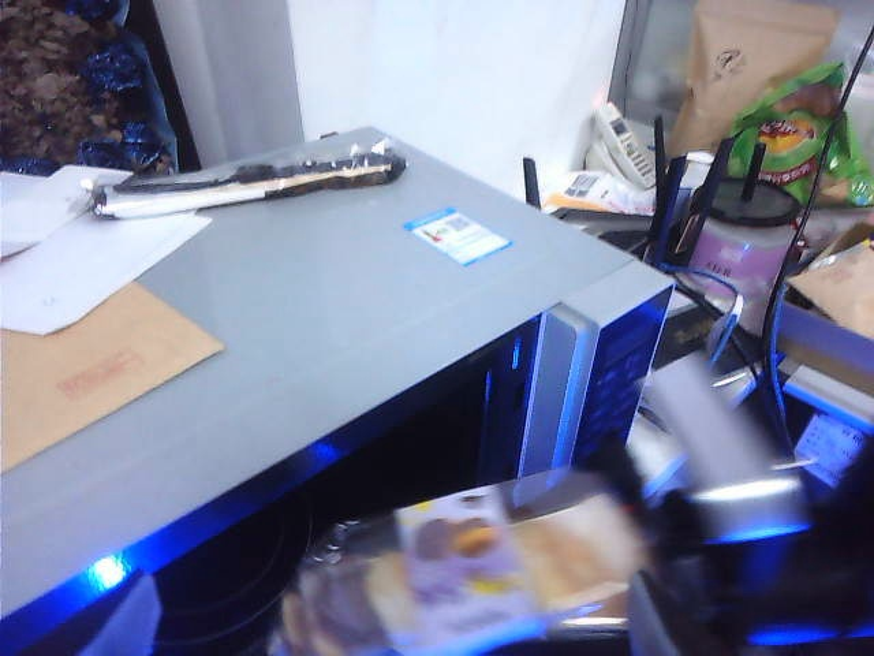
I want to know the distance between the gripper fingertips and the microwave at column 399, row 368. I need it in centimeters. Just the number. Answer: 21.5
